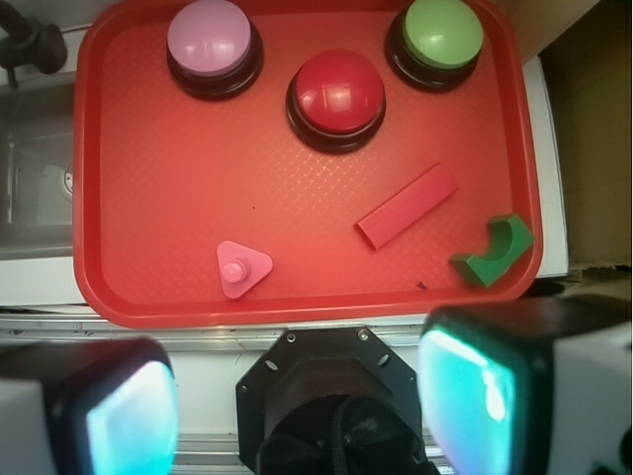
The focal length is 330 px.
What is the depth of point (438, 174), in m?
0.283
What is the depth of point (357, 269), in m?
0.284
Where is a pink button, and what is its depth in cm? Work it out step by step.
Position in the image: (210, 32)
Edge pixels: (167, 38), (250, 38)
Apparent span = 250 − 167 = 83 px
True span ≈ 7.0 cm
Depth = focal length × true span ÷ apparent span = 330 × 7.0 ÷ 83 = 27.8 cm
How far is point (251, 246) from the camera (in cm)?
28.2
